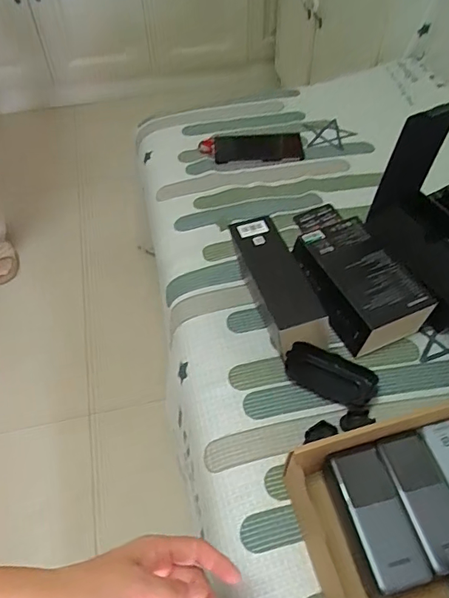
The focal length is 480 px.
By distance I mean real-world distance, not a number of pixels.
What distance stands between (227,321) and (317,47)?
1.079m

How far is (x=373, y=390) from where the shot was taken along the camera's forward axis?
1.871 ft

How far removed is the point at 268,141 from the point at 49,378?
1395 mm

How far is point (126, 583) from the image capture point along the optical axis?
0.326m

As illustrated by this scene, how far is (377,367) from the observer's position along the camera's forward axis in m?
0.613

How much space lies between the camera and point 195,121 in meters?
0.975

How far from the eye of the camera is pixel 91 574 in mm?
333

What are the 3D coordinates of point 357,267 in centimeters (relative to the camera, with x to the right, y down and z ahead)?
(17.9, -4.3, 64.3)

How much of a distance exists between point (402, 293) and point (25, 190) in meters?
1.088

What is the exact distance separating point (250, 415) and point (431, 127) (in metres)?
0.417

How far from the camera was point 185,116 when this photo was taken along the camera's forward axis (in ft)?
3.250

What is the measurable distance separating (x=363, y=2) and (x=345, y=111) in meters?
0.496

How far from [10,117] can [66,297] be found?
786 mm

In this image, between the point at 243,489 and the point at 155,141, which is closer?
the point at 243,489

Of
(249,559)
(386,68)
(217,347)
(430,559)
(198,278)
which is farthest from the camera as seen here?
(386,68)

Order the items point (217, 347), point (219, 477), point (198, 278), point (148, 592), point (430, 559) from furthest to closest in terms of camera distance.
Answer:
point (198, 278)
point (217, 347)
point (219, 477)
point (430, 559)
point (148, 592)

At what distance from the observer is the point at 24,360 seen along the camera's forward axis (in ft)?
5.985

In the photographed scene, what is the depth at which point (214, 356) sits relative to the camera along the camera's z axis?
0.625 metres

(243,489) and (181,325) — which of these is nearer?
(243,489)

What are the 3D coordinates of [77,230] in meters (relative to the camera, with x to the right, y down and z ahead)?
(-0.446, -0.210, 1.447)

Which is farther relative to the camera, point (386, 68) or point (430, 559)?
point (386, 68)

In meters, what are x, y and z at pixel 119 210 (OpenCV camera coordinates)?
(-0.319, -0.269, 1.439)

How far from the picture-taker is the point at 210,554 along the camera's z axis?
1.217 feet
